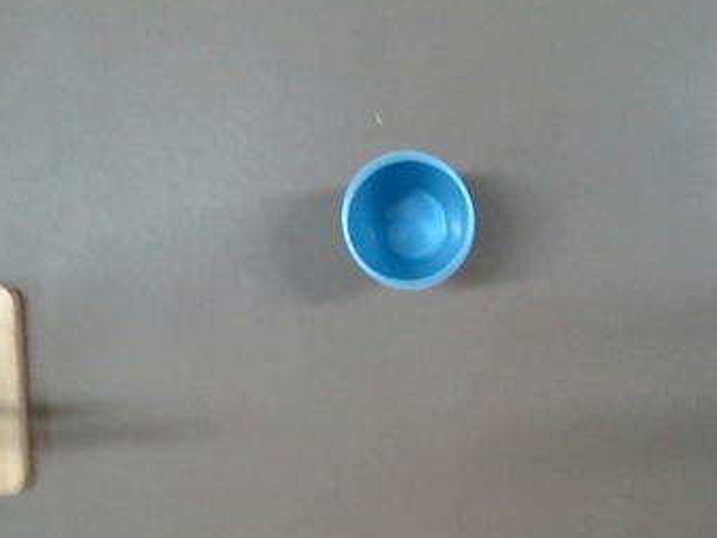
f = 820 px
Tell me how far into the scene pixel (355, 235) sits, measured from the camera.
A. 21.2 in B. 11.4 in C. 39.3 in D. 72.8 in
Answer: A. 21.2 in
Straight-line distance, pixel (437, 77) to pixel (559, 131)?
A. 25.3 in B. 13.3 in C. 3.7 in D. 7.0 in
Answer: C. 3.7 in
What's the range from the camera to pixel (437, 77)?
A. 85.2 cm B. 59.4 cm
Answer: B. 59.4 cm
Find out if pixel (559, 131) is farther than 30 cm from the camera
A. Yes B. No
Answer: A. Yes
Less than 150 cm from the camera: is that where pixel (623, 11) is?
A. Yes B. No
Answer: A. Yes
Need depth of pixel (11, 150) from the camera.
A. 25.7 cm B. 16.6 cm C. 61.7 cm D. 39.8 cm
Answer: C. 61.7 cm
